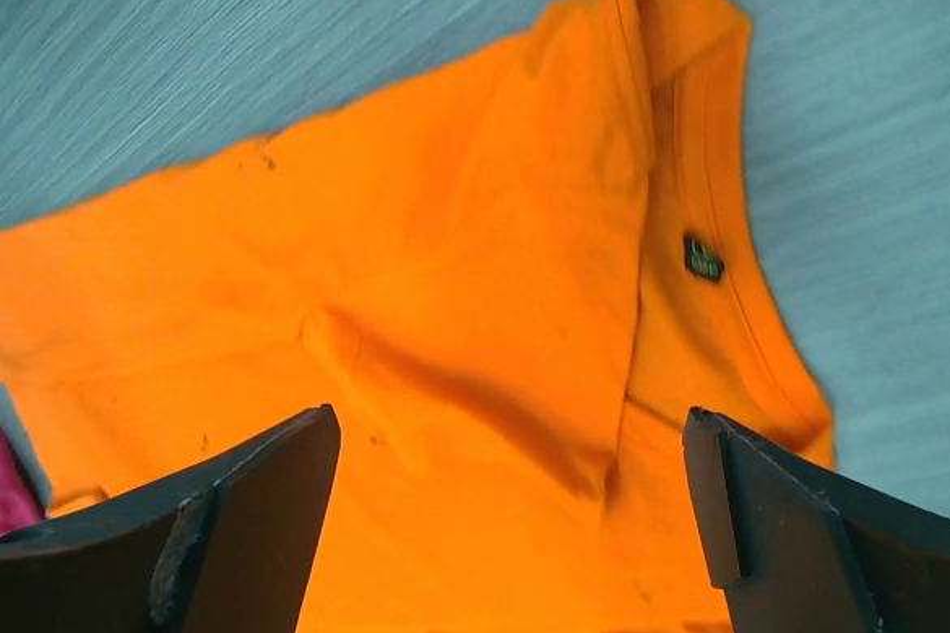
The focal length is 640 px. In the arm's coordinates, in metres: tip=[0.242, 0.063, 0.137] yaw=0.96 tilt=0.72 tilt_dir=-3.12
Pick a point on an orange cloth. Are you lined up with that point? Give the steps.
Orange cloth: at (445, 258)
Where the gripper would land if lowered straight down: (655, 311)
Offset right in the image ≈ -0.095 m
Offset up in the image ≈ 0.013 m
Image right, in the arm's axes = (cos(yaw), sin(yaw)) = (cos(0.96), sin(0.96)) = (0.574, 0.819)
Image up, in the arm's axes = (-sin(yaw), cos(yaw)) = (-0.819, 0.574)
Move = offset right · image right + offset up · image up = -0.095 · (0.574, 0.819) + 0.013 · (-0.819, 0.574) = (-0.065, -0.070) m
Target = tip + move = (0.242, 0.063) + (-0.065, -0.070) = (0.177, -0.007) m
Length of the move = √((-0.065)² + (-0.070)²) = 0.096 m
Lined up (within 0.02 m)? 0.096 ≥ 0.02, so no
